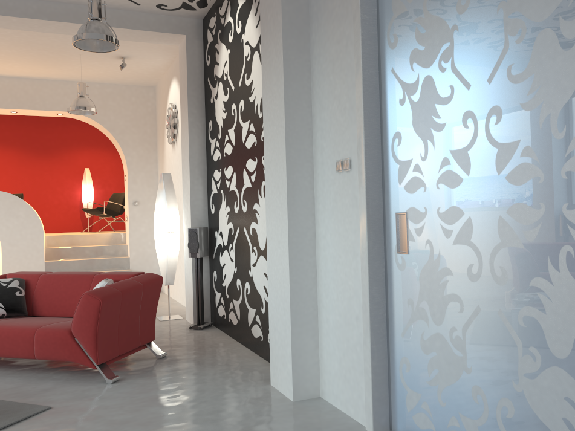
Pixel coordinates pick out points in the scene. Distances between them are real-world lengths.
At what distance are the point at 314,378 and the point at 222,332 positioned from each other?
2.28m

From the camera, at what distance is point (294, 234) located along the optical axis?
3.52 metres

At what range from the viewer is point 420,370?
2716 mm

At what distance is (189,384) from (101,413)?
2.30 feet

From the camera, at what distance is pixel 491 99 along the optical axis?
222cm

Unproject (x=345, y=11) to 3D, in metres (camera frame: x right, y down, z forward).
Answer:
(0.34, -1.20, 3.13)

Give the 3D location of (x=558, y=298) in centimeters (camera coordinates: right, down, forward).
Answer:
(99, 30, 195)

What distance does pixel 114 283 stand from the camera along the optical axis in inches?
172

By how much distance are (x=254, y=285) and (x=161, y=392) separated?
4.22 ft

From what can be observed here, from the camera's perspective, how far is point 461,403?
96.3 inches

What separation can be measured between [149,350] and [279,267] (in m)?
2.02

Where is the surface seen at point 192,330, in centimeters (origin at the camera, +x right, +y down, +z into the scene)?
(-102, 125, 580)

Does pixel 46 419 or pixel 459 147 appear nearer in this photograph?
pixel 459 147

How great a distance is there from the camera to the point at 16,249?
8.34 meters

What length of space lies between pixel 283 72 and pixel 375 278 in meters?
1.48

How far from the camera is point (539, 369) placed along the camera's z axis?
6.69 feet

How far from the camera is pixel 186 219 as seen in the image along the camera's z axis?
628 centimetres

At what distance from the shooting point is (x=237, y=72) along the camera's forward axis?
5030mm

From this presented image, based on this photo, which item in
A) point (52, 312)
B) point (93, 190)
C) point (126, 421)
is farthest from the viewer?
point (93, 190)

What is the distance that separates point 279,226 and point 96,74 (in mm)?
5986

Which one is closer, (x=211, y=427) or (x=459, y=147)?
(x=459, y=147)

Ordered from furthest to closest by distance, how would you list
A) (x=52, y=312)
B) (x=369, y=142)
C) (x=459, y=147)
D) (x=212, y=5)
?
(x=212, y=5), (x=52, y=312), (x=369, y=142), (x=459, y=147)

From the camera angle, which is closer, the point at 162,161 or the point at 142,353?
the point at 142,353
